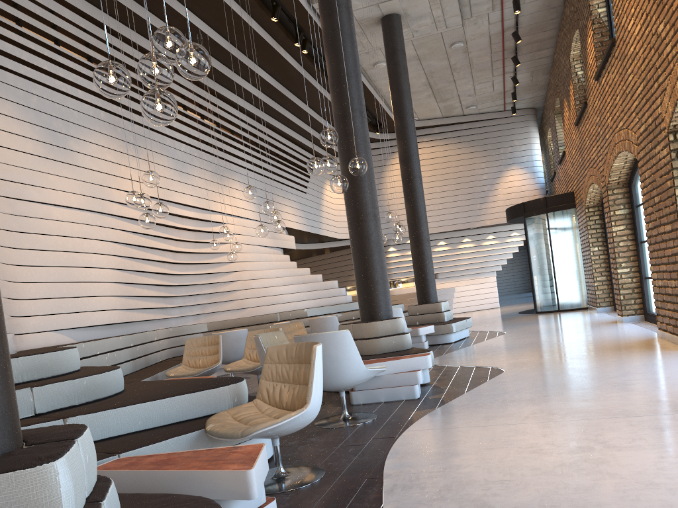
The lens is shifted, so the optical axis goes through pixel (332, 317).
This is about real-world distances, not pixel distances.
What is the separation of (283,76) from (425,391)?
348 inches

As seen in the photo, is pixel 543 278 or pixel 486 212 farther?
pixel 486 212

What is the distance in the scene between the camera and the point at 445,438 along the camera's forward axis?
3.79 meters

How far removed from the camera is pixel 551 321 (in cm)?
1161

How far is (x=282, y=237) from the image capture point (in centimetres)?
1352

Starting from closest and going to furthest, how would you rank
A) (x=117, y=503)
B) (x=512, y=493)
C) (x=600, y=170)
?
(x=117, y=503) → (x=512, y=493) → (x=600, y=170)

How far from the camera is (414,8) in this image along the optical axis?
412 inches

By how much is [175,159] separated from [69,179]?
2.66 m

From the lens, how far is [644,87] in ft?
21.4

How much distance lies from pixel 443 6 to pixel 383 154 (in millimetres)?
7959

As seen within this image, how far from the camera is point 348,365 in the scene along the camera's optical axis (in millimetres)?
4530

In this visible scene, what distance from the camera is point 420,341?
956cm

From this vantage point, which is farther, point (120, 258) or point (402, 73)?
point (402, 73)

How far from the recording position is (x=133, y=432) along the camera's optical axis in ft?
11.2

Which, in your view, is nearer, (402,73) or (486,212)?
(402,73)

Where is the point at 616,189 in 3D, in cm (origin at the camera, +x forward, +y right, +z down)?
(941, 459, -206)

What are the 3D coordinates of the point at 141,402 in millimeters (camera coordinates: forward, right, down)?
(3455, -1130, 506)

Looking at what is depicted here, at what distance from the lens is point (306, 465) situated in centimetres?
360

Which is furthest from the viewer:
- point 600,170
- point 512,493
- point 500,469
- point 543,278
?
point 543,278

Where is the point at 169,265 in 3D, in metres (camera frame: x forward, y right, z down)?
(9.70, -2.70, -0.86)

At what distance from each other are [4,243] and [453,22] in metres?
9.23

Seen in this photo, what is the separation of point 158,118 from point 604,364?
16.0 feet

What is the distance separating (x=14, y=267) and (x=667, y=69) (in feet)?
22.2
